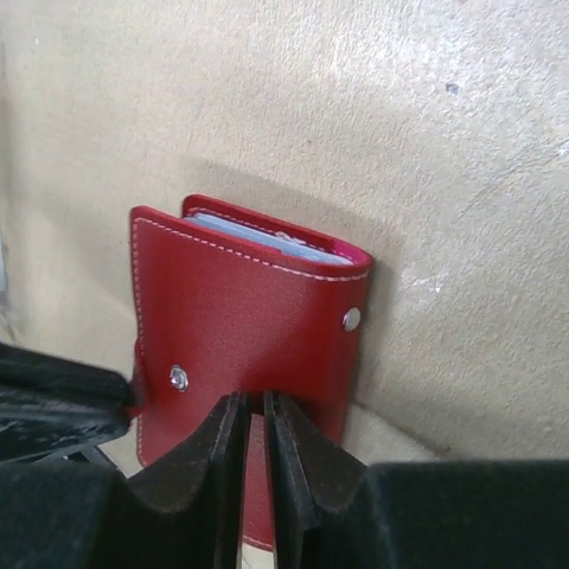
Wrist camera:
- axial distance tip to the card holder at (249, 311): 1.9 centimeters.
